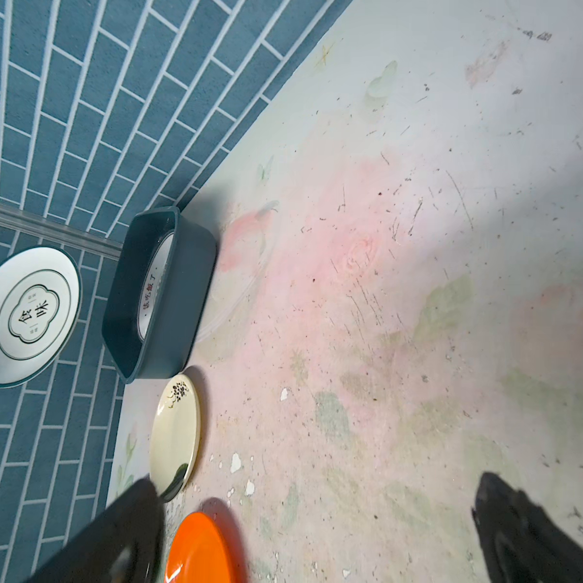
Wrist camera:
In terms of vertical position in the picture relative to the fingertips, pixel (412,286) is further up.
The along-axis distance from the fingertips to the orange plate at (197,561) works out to 0.137 m.
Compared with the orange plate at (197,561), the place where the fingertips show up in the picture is higher.
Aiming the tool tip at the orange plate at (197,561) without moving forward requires 0.118 m to the left and 0.299 m down.
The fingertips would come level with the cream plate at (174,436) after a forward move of 0.281 m.
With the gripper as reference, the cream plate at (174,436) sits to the left.
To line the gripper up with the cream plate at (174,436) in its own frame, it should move 0.190 m to the left and 0.281 m down.
